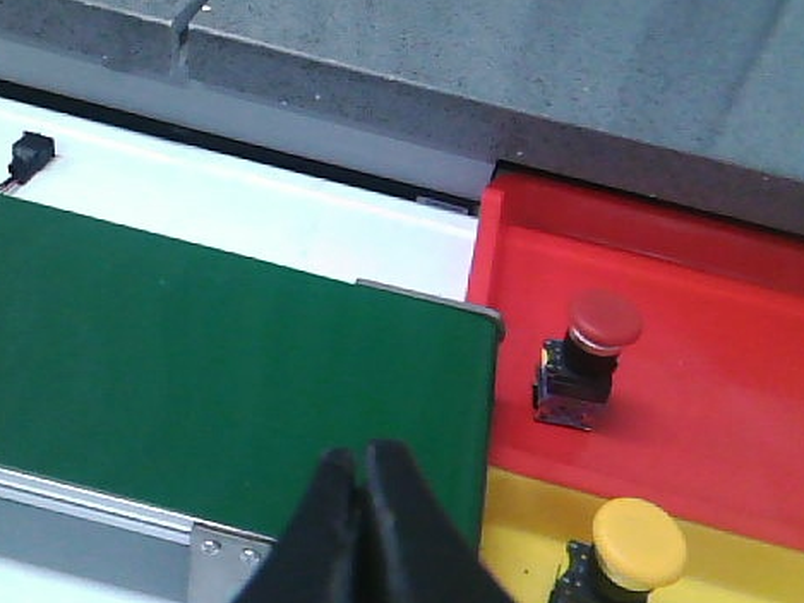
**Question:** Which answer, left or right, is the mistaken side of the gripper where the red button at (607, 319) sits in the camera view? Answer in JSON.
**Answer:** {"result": "left"}

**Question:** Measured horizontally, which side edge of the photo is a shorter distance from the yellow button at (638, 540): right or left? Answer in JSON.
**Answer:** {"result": "right"}

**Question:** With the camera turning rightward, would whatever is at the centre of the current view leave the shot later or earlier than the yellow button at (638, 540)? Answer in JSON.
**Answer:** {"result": "earlier"}

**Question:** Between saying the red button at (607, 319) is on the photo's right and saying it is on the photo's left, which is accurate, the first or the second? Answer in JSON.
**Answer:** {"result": "the first"}

